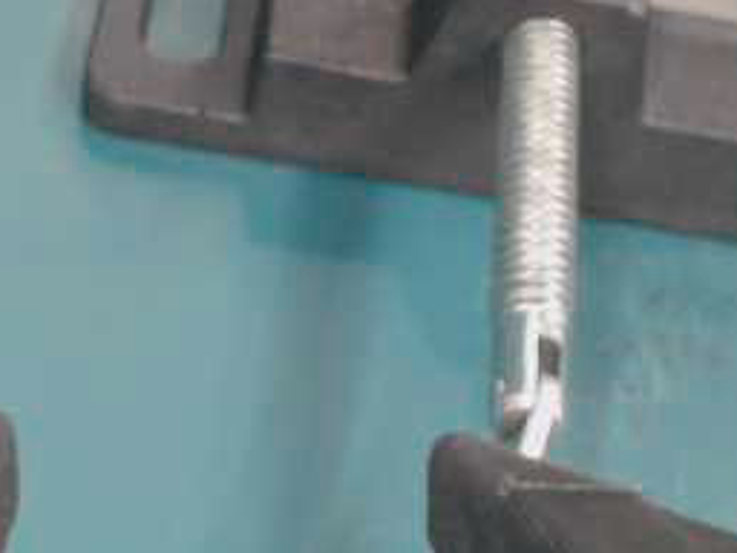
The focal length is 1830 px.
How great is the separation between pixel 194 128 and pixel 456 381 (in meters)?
0.070

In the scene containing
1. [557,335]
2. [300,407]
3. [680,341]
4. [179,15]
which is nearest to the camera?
[557,335]

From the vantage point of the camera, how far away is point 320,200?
344 millimetres

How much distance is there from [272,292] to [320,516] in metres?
0.047

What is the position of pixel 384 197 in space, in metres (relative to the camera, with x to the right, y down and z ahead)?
(0.003, -0.015, 0.347)

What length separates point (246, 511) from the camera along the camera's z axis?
0.297 meters

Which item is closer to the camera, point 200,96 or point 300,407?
point 300,407

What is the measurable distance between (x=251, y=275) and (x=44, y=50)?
0.216ft

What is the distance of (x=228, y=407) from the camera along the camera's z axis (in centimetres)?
30.9

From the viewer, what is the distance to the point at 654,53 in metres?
0.348

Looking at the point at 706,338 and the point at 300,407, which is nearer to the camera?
the point at 300,407

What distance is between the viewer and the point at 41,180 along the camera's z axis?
333 millimetres

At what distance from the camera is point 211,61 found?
35.1 cm

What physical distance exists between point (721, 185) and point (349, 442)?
89mm

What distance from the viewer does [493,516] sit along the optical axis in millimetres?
130

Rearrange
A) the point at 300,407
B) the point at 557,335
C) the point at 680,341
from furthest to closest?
the point at 680,341
the point at 300,407
the point at 557,335

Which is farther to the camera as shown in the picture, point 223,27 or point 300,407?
point 223,27

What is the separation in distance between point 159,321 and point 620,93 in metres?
0.092

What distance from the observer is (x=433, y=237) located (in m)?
0.343

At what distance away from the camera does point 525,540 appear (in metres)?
0.122

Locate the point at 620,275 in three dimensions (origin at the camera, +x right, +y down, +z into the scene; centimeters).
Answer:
(4.6, 0.0, 34.6)

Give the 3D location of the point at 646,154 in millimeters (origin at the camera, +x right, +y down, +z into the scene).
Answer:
(50, -22, 342)

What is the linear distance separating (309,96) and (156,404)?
67mm
